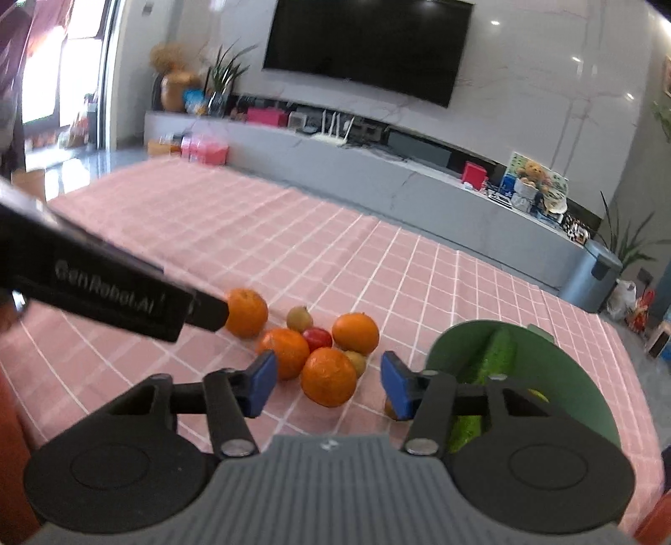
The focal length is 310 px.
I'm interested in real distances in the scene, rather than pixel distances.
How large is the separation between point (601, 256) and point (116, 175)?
5.859 ft

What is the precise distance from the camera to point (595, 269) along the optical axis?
1.065 m

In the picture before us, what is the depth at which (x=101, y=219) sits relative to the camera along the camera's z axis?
39.3cm

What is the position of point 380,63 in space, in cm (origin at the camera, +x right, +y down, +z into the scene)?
(27.0, -123.3, 143.5)

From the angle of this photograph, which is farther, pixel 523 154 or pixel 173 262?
pixel 523 154

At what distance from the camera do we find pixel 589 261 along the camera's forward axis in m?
1.097

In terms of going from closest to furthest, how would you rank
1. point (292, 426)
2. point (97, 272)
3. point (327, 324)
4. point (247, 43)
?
point (97, 272)
point (292, 426)
point (327, 324)
point (247, 43)

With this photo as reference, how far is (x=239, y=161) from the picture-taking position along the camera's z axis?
6.232 ft

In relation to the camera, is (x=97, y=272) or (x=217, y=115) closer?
(x=97, y=272)

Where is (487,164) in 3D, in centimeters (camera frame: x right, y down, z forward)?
(91.6, -69.3, 158.9)

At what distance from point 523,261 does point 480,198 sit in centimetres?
43.7

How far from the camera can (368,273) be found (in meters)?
0.416

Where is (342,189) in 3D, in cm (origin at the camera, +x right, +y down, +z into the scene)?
(5.8, -53.2, 174.0)

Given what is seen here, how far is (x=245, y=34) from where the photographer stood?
5.360 ft

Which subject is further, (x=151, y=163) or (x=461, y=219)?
(x=461, y=219)

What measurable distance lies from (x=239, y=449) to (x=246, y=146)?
205.6 centimetres

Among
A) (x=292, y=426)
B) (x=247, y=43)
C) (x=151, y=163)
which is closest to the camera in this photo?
(x=292, y=426)

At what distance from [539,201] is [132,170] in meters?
1.893

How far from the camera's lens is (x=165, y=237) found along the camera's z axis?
389 millimetres

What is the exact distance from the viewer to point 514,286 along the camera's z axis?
0.481 meters

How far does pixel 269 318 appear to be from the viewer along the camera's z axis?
0.309 meters

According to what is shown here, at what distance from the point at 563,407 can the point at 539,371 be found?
0.148ft

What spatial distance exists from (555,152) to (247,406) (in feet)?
6.512
